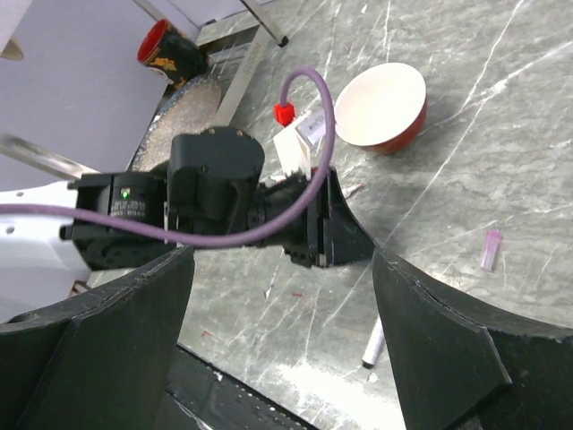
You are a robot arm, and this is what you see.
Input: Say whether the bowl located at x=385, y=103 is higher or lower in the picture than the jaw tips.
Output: higher
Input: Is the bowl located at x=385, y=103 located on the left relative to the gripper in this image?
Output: no
